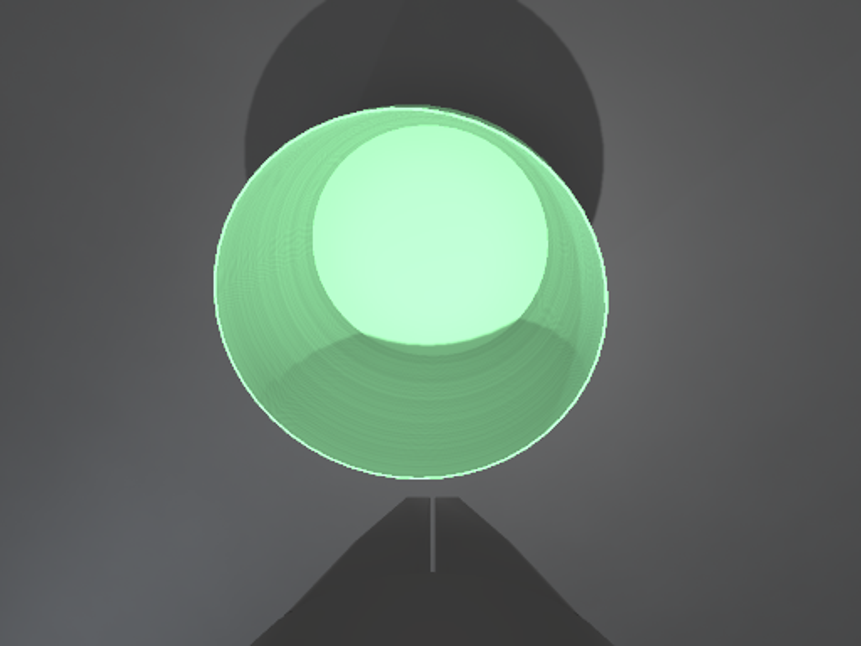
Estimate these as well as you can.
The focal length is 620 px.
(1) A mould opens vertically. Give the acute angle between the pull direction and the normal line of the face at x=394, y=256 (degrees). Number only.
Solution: 0
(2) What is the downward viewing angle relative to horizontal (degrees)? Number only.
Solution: 67
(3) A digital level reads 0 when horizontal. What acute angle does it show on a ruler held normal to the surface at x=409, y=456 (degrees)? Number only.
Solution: 1
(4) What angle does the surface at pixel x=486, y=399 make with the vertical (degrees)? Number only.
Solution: 7
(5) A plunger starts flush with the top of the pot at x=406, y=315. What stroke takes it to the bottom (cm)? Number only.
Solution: 11.5
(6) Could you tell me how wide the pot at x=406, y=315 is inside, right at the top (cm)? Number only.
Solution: 17.8
